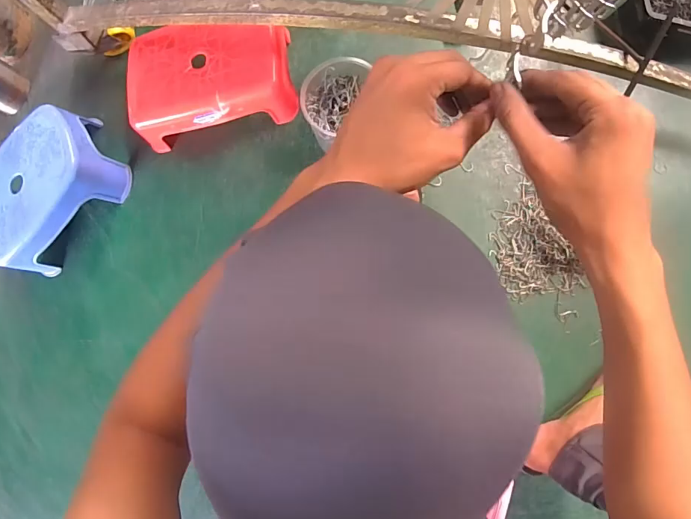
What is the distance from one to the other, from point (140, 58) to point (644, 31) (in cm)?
79.4

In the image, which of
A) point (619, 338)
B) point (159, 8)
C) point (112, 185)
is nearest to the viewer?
point (619, 338)

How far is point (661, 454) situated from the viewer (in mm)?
228

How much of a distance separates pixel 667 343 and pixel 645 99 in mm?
623

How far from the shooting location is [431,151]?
0.28 m

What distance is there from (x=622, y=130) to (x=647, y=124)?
0.02 metres

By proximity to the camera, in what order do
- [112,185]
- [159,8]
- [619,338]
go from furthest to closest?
[112,185], [159,8], [619,338]

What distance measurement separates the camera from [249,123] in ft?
2.33

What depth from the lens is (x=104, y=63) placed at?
0.68 m

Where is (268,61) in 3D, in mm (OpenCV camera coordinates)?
(-108, -256, 561)

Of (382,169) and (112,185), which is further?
(112,185)

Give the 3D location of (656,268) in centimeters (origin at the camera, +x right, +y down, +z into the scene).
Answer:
(19.3, 0.8, 24.0)

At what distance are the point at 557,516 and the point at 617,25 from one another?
0.87 meters

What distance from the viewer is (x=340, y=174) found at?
29.6 centimetres

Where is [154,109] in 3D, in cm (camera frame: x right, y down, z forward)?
(-27.5, -20.2, 58.2)

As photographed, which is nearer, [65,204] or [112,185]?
[65,204]

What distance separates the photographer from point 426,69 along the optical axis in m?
0.27

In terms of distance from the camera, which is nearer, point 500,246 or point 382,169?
point 382,169

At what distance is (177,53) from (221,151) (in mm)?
174

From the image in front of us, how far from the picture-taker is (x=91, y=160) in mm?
566

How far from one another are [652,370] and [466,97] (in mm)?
247

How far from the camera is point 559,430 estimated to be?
0.58m

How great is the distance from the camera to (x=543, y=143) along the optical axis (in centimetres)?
23.9
